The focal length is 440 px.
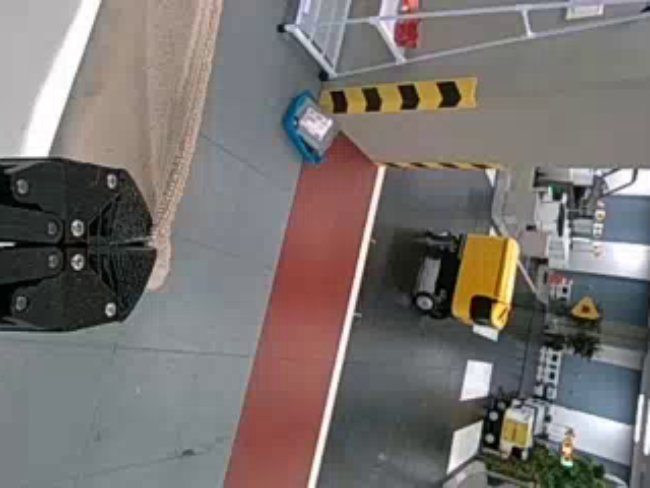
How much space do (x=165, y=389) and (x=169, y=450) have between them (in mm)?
271

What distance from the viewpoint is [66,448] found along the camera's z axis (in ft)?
4.457

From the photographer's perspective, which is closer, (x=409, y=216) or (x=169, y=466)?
(x=169, y=466)

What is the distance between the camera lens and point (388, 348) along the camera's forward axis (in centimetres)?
363.0

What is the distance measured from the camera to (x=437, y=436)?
206.01 inches

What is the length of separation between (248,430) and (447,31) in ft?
7.012

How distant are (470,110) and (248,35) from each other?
1042mm

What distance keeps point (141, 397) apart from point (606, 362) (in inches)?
541.37

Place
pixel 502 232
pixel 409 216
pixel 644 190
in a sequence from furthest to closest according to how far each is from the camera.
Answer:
1. pixel 644 190
2. pixel 502 232
3. pixel 409 216

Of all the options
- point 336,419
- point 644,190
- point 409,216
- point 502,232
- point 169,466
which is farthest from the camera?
point 644,190

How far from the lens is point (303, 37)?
2041mm

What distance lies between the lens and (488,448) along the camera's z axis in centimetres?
775.4

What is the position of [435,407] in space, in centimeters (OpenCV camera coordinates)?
(123.3, 183.1, 499.5)

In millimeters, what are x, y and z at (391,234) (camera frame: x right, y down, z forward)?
(498, -70, 3394)

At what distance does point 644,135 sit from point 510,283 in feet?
6.489

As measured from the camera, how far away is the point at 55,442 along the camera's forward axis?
1.326 meters

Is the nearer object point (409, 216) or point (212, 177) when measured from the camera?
point (212, 177)

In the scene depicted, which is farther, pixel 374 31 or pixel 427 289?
pixel 427 289

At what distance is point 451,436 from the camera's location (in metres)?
5.818

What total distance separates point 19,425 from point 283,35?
1.831m

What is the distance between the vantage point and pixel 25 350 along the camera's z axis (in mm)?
1217

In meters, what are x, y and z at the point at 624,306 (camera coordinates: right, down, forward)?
(8.076, 1.672, 12.235)

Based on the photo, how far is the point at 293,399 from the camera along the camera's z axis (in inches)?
97.49
